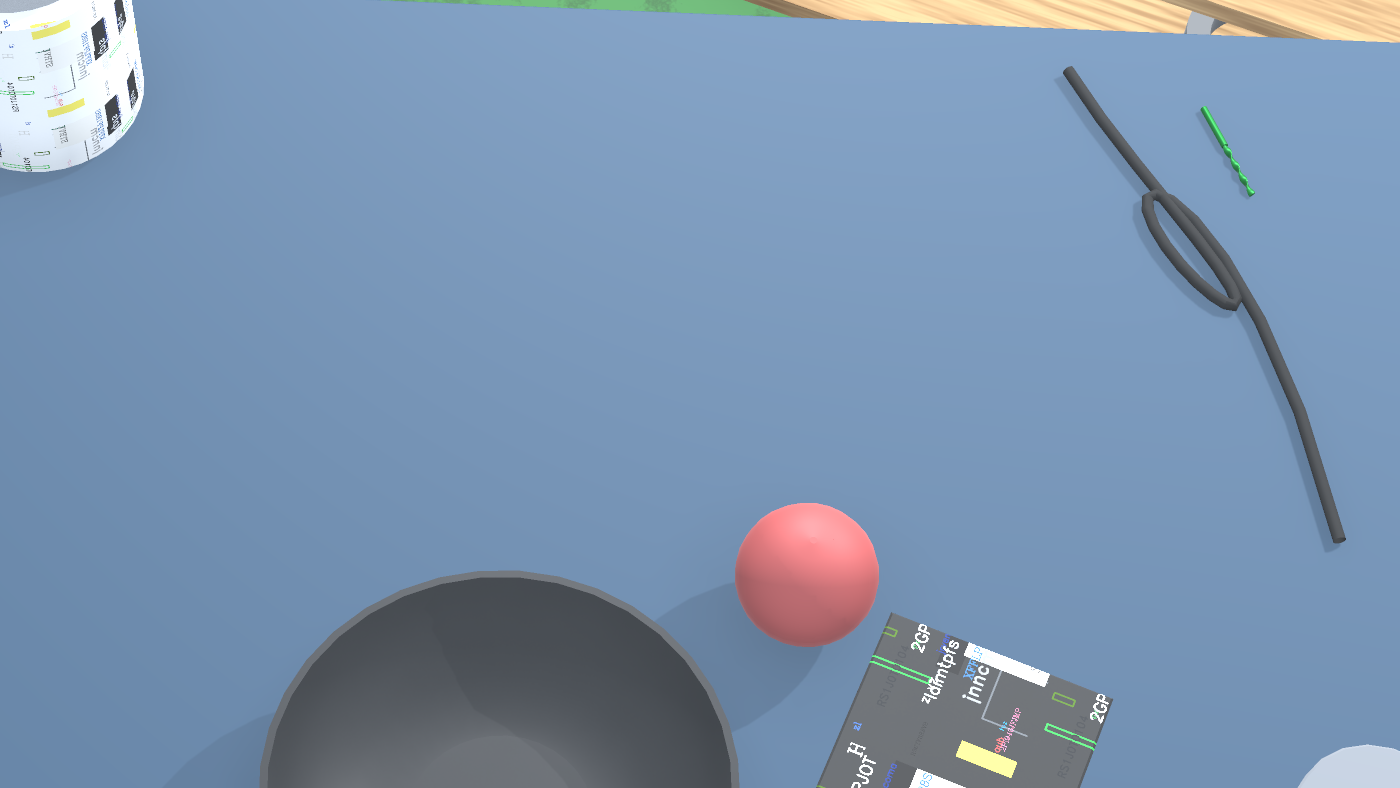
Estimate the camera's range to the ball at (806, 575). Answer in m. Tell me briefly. I'd estimate 1.17 meters.
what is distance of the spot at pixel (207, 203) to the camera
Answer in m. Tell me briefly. Around 1.31 meters.
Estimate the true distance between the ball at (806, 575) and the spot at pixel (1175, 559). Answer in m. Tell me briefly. Around 0.17 meters.
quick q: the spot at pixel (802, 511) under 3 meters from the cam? Yes
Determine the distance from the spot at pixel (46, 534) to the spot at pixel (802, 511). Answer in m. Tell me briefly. approx 0.30 meters
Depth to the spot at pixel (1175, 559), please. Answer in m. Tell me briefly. Depth: 1.25 meters.
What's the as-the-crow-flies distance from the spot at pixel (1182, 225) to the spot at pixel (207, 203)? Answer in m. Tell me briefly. Straight line: 0.42 meters.
